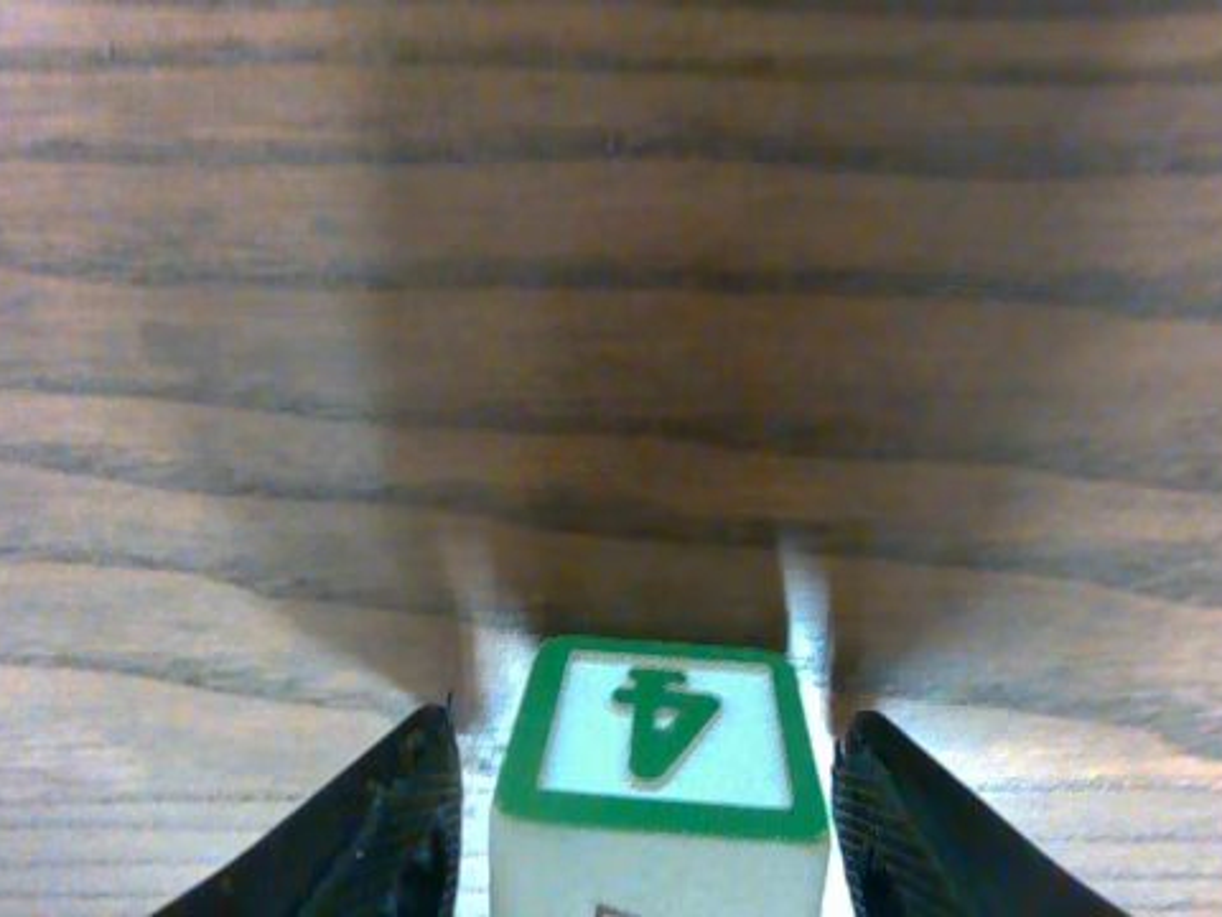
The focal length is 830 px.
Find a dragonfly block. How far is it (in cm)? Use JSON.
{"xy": [660, 816], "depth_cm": 7.3}
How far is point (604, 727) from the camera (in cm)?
8.3
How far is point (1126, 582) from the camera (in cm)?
9.4
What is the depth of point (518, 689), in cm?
10.1
